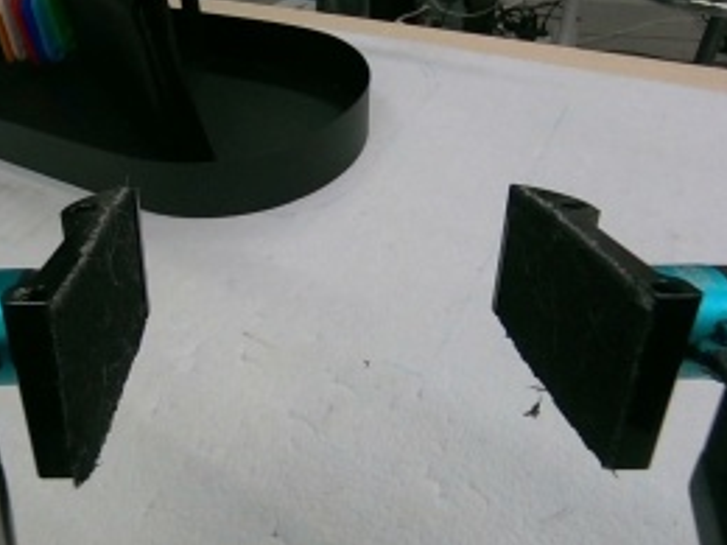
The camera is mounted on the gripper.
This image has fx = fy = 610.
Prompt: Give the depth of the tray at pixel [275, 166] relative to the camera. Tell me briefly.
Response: Relative to the camera, the tray at pixel [275, 166] sits at a depth of 10.4in.

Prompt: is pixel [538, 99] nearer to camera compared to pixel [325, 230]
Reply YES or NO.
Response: NO.

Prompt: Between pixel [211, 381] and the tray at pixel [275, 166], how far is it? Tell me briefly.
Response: Taking depth into account, the tray at pixel [275, 166] and pixel [211, 381] are 4.1in apart.

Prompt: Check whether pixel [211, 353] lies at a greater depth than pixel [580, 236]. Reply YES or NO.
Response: YES.

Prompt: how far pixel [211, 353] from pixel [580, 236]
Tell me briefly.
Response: distance from pixel [211, 353] to pixel [580, 236] is roughly 6.0in

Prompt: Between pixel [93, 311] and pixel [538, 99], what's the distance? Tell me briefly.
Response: The 3D distance between pixel [93, 311] and pixel [538, 99] comes to 12.5in.

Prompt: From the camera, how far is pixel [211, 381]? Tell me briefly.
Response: From the viewpoint of this photo, pixel [211, 381] is 8.1in away.

